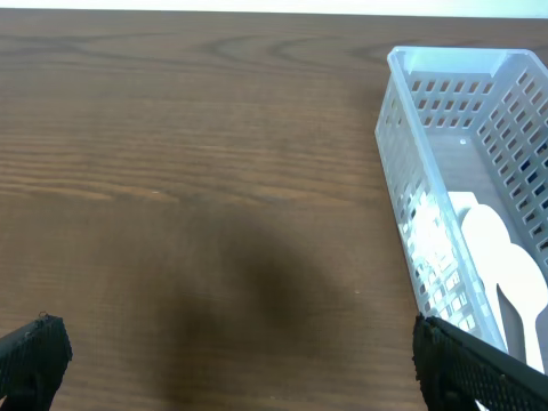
The white plastic spoon at pixel (522, 284), left of the hand or right of it? -> Right
The basket at pixel (486, 133) is on the left or the right of the end effector? -> Right
Going 90 mm along the direction the fingers point: short of the white plastic spoon at pixel (522, 284) still? (yes/no) -> Yes
Estimate how much forward motion is left before the fingertips draw level with the basket at pixel (486, 133). -> 294 mm
